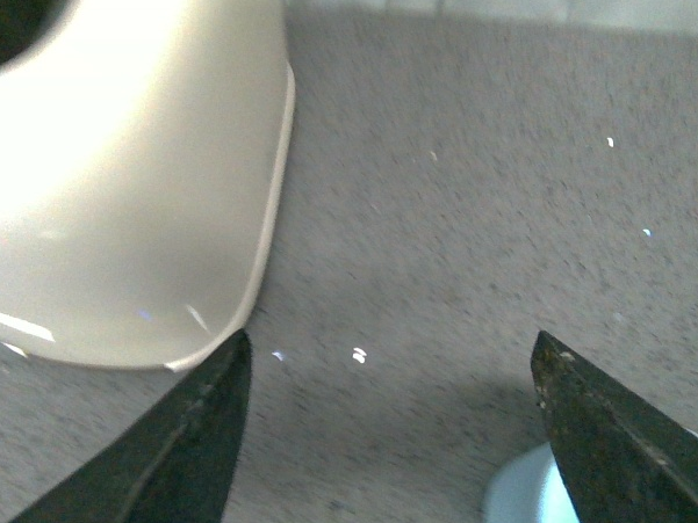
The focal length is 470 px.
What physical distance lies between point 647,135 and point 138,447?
410 millimetres

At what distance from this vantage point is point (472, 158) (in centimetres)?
33.2

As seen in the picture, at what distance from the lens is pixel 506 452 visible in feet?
0.77

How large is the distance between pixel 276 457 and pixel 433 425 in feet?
0.27

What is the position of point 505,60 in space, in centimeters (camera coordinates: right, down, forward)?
(12.9, -16.5, 38.1)

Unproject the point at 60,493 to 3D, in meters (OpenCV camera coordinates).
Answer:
(-0.038, 0.030, 0.059)

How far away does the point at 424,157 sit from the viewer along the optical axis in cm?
32.9

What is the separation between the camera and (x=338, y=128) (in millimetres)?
333

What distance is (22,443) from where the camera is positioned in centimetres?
22.1

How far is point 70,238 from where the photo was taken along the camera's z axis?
11.2 centimetres

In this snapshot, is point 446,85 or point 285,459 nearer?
point 285,459

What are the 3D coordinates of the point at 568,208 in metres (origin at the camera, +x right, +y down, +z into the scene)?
(0.149, -0.036, 0.317)

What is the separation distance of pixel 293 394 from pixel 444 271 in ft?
0.38

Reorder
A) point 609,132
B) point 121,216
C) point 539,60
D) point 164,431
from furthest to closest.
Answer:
point 539,60, point 609,132, point 121,216, point 164,431

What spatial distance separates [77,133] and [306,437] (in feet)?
0.58

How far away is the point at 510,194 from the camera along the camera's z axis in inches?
12.54

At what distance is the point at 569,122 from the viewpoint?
357 mm

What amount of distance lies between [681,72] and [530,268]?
0.762ft

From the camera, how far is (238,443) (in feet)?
0.31

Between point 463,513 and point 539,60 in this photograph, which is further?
point 539,60

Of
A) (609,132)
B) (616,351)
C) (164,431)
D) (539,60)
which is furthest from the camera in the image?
(539,60)

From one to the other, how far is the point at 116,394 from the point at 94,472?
0.20m

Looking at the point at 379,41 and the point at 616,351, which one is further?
the point at 379,41
